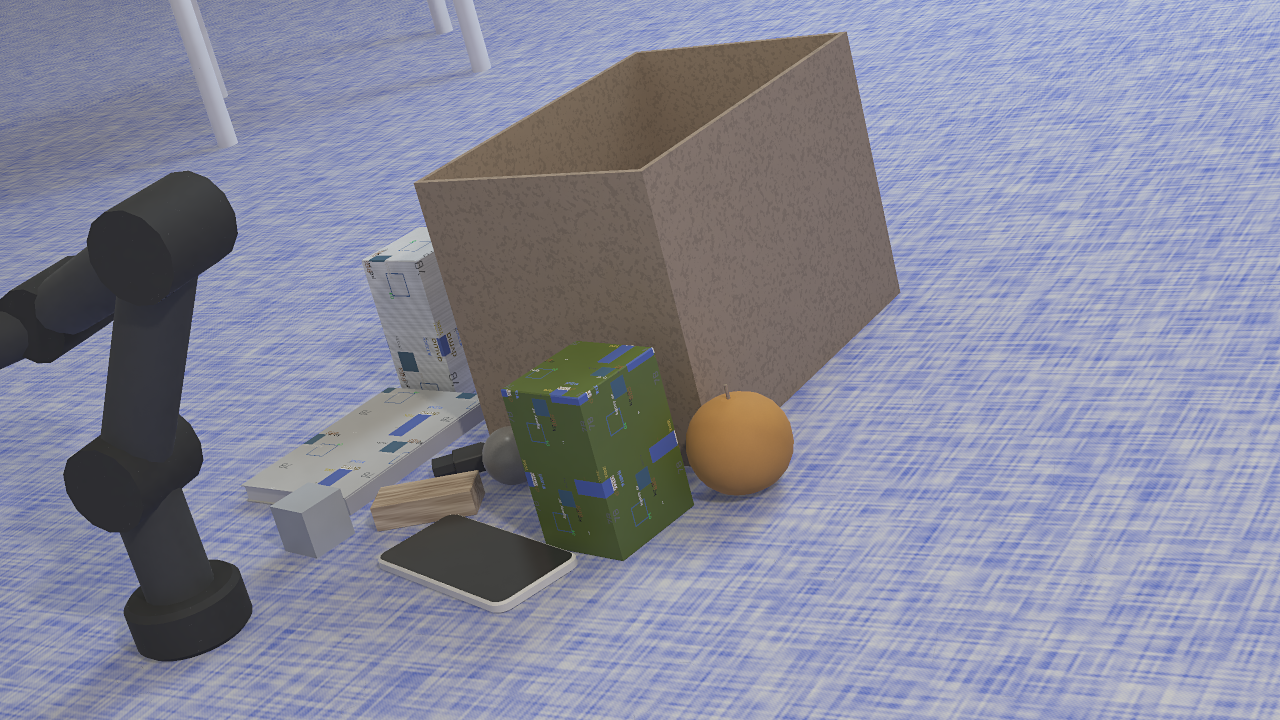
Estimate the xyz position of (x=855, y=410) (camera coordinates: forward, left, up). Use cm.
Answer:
(133.5, -15.4, -3.6)

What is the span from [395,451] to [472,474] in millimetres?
113

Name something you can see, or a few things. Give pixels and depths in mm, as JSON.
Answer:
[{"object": "phone", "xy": [478, 563], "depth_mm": 1238}, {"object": "ball", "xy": [503, 457], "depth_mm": 1335}]

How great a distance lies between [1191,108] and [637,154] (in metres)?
0.573

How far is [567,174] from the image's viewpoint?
4.137 ft

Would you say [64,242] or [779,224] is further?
[64,242]

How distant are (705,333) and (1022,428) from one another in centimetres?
22.3

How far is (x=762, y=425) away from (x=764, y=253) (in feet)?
0.578

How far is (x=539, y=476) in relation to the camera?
1.225 m

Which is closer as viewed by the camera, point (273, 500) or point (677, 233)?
point (677, 233)

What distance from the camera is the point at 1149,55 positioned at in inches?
77.59

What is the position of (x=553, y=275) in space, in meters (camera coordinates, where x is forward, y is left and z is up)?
(1.306, 0.060, 0.059)

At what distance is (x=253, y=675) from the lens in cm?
118.9

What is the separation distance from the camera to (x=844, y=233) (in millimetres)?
1446

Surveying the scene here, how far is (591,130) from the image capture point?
4.933 ft

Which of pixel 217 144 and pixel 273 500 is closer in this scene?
pixel 273 500

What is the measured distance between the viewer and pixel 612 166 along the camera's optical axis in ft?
5.012

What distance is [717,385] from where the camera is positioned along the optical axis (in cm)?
130.2
